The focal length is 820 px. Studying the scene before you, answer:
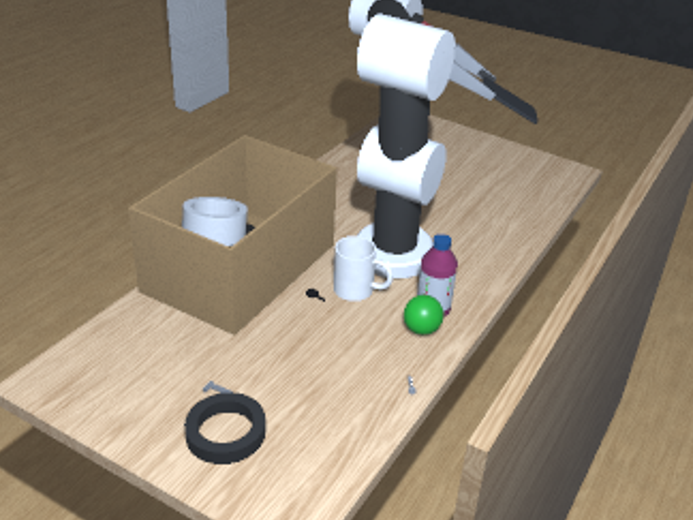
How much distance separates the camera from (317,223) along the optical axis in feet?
4.803

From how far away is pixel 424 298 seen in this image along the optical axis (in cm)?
133.3

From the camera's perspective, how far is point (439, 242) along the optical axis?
52.16 inches

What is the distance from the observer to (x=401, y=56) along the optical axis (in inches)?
48.19

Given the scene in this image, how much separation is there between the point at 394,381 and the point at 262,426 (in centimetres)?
22.5

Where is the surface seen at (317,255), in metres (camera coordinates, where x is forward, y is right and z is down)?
(1.510, -0.052, -0.008)

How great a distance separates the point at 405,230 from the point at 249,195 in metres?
0.334

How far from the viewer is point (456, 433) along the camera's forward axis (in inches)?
80.19

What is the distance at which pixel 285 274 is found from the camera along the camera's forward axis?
4.677 ft

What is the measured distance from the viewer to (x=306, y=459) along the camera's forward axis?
115.1 cm

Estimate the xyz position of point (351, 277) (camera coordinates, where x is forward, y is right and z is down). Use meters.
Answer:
(1.395, 0.010, 0.029)

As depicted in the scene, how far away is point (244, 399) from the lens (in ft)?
3.949

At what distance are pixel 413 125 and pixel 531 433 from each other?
58.5cm

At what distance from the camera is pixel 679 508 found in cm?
187.4

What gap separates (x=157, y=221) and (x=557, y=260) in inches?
65.28

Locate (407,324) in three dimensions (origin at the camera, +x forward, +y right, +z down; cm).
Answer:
(133.9, 10.0, 10.4)
